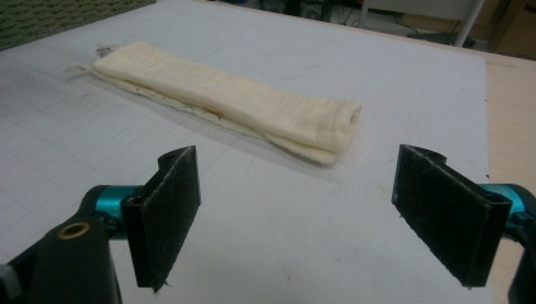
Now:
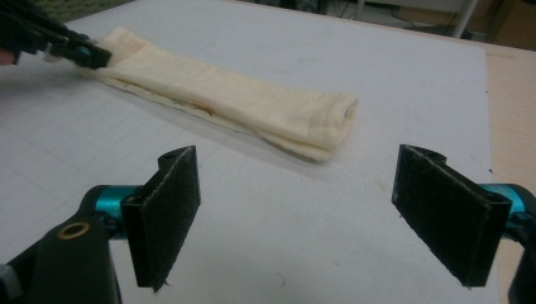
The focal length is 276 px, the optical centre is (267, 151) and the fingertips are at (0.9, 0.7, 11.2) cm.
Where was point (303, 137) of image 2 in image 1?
[312, 141]
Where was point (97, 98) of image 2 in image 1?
[111, 100]
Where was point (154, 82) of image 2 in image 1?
[167, 86]
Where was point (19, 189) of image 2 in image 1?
[38, 186]
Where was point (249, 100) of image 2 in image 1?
[259, 105]
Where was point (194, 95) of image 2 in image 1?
[205, 99]
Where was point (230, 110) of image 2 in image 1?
[241, 114]
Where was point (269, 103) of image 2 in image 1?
[278, 107]
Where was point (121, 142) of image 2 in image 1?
[134, 143]
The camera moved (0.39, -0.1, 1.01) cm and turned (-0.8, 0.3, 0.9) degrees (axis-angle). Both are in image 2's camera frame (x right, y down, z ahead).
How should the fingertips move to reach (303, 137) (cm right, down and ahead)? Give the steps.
In image 1: (312, 141)
Lens distortion: small
With the camera's turn undone = (312, 141) rotated by (0.8, -0.3, -0.9) degrees = (310, 136)
Disparity in x = 310 - 303 = 7 px, too small to triangulate
Depth: about 20.7 cm
Right of the camera = (x - centre x) * depth / focal length = (303 - 267) * 20.7 / 276 = 2.7 cm
Down from the camera = (y - centre y) * depth / focal length = (137 - 151) * 20.7 / 276 = -1.1 cm
Offset = (right, down, depth) - fingertips = (2.7, -1.1, 20.7) - (0.9, 0.7, 11.2) = (1.8, -1.8, 9.5) cm
Between the fingers? no
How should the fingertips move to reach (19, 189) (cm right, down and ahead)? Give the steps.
In image 1: (38, 186)
Lens distortion: small, but the parallax is too slight for a reliable depth
Depth: about 19.5 cm
Right of the camera: about -17.7 cm
Down from the camera: about 2.7 cm
Offset = (right, down, depth) - fingertips = (-17.7, 2.7, 19.5) - (0.9, 0.7, 11.2) = (-18.6, 2.0, 8.3) cm
Between the fingers? no
